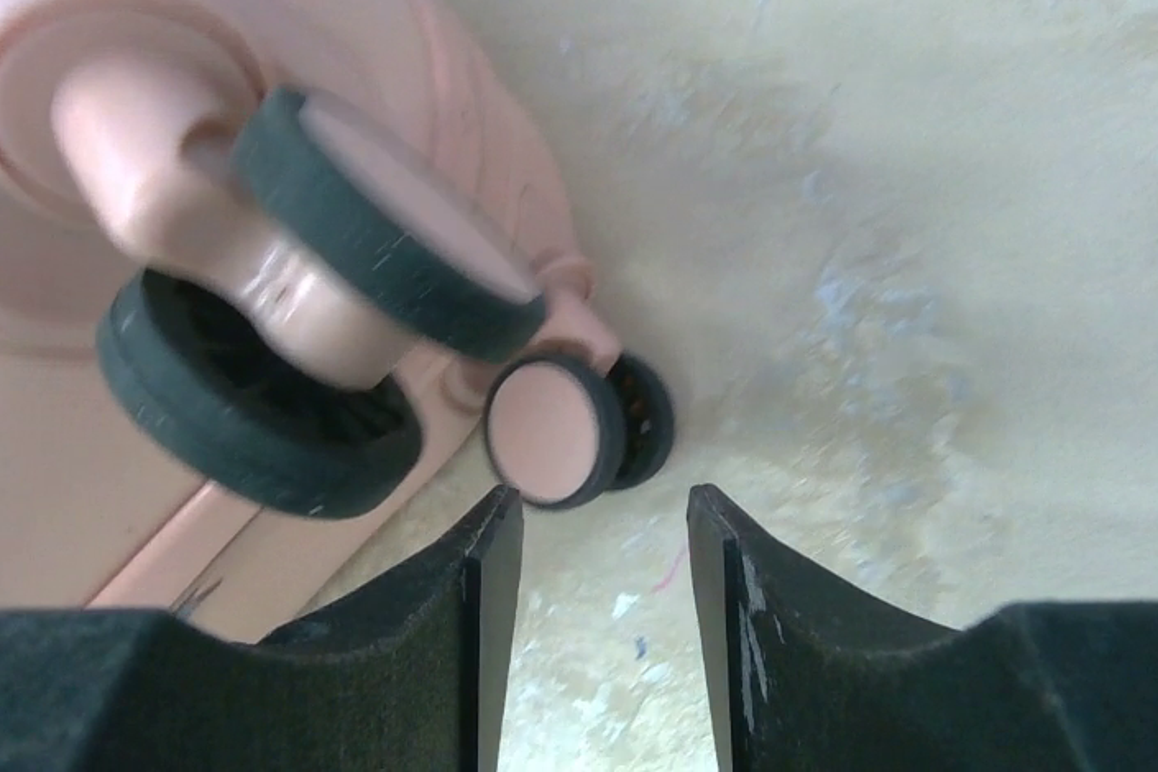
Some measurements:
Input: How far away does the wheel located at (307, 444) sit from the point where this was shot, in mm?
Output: 108 millimetres
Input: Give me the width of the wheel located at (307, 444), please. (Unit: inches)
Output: 0.9 inches
